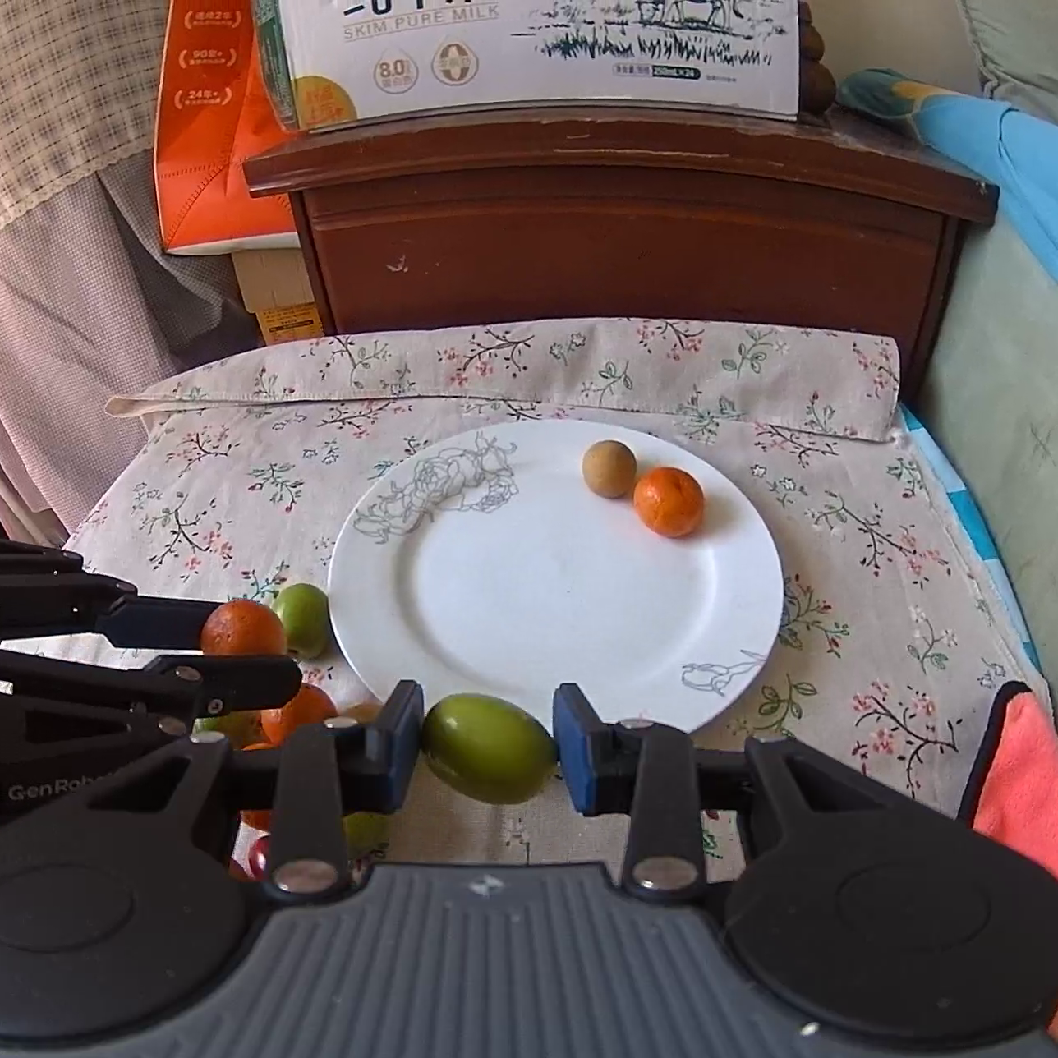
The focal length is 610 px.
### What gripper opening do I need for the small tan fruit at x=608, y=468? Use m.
0.027 m.

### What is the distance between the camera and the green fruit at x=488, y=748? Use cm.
12.7 cm.

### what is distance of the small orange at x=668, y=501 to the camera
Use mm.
268 mm.

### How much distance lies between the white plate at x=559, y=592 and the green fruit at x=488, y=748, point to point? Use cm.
14.6 cm.

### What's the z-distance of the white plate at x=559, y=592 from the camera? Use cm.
26.8 cm.

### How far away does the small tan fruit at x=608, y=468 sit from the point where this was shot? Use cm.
29.3 cm.

